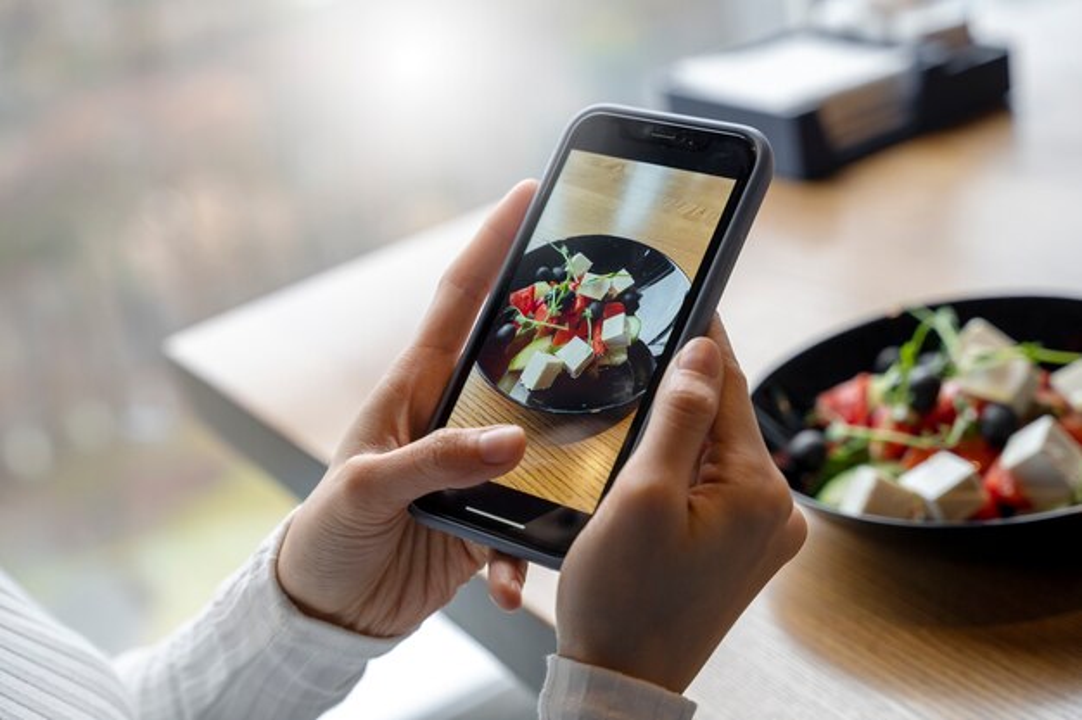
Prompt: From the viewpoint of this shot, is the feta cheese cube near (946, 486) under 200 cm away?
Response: yep

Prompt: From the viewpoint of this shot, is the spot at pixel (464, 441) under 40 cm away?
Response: nope

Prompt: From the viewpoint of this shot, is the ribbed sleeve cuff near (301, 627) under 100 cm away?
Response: yep

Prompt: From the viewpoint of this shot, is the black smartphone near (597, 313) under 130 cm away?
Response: yep

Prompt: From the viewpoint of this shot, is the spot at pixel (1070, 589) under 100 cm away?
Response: yep

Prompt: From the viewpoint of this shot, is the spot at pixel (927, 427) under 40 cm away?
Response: nope

